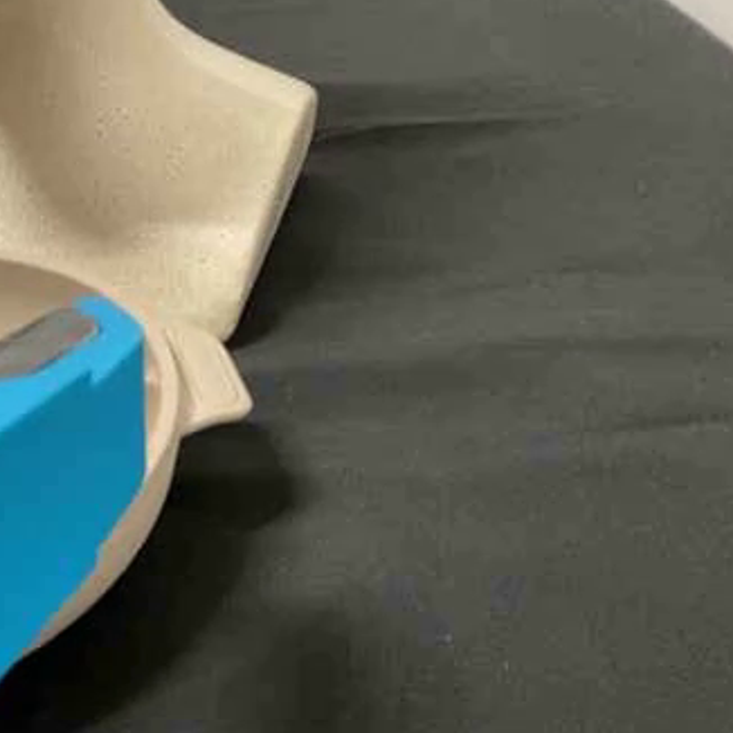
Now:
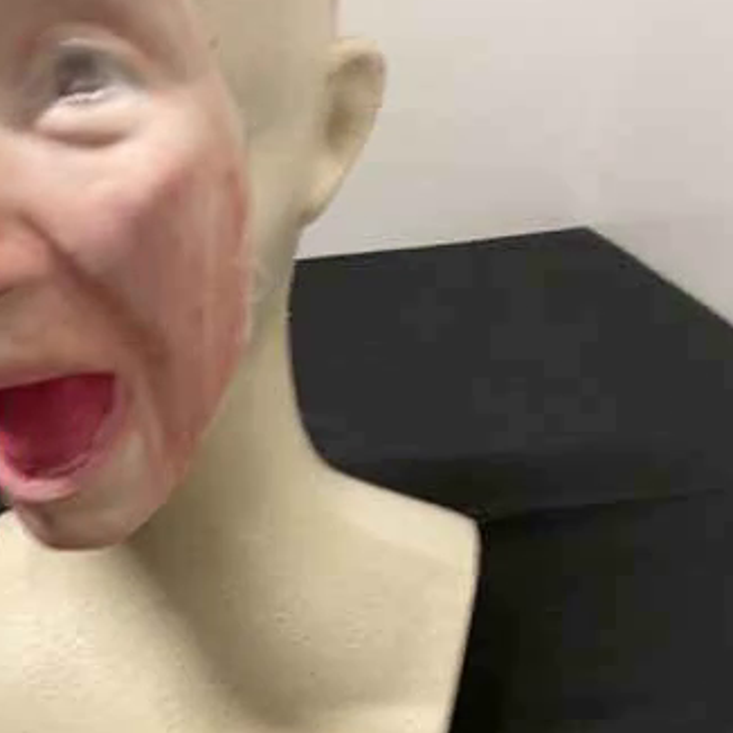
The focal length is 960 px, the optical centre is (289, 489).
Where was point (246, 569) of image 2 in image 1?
[63, 73]
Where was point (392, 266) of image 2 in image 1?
out of view
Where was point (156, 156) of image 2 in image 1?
out of view
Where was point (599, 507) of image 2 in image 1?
[461, 122]
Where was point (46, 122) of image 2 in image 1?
out of view
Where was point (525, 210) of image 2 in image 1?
out of view
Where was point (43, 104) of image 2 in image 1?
out of view
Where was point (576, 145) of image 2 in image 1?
out of view
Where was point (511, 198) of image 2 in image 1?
out of view
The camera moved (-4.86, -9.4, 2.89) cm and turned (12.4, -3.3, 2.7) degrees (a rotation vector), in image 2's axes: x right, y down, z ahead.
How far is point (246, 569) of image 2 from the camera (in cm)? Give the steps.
Match in image 1: (63, 73)
Lens distortion: small
Without the rotation = (63, 73) rotated by (-12.4, 3.3, -2.7) degrees = (120, 314)
Parallax in y = 314 − 569 = -255 px
Pixels from centre = 314 − 489 = -175 px
Depth = (focal length × move down − pixels from centre × move ahead) ÷ parallax = (960 × (-9.4) − (-175) × 2.89) ÷ (-255) = (-9024 − (-505.75)) ÷ (-255) = -8518.25 ÷ (-255) = 33.4 cm
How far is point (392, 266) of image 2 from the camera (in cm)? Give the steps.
Match in image 1: out of view, so can't triangulate
Depth by eye ≈ 92.2 cm
